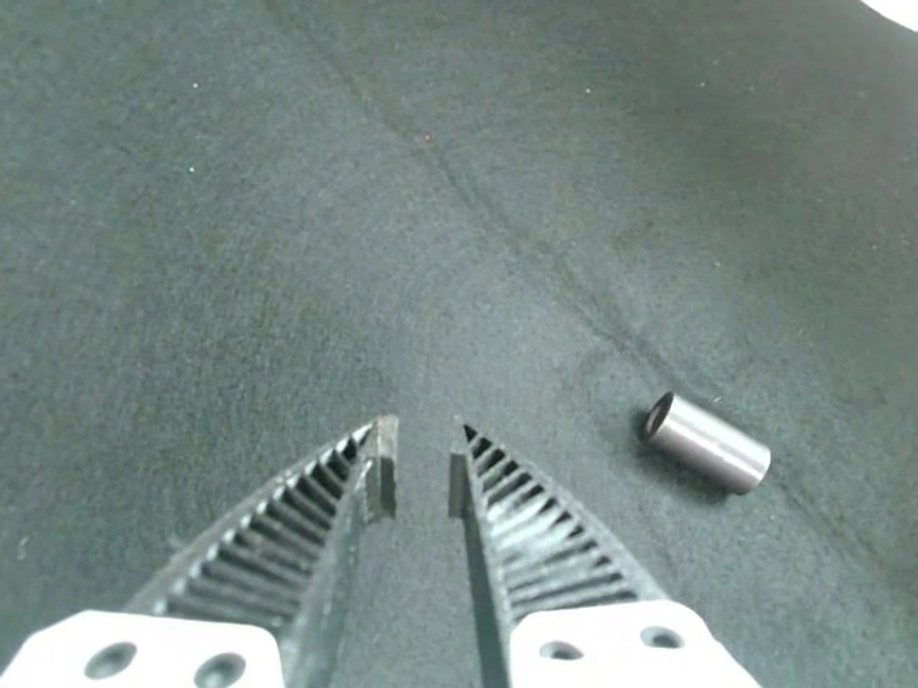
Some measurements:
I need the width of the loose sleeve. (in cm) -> The width of the loose sleeve is 1.7 cm.
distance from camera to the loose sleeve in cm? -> The camera sees the loose sleeve at a depth of 19.6 cm.
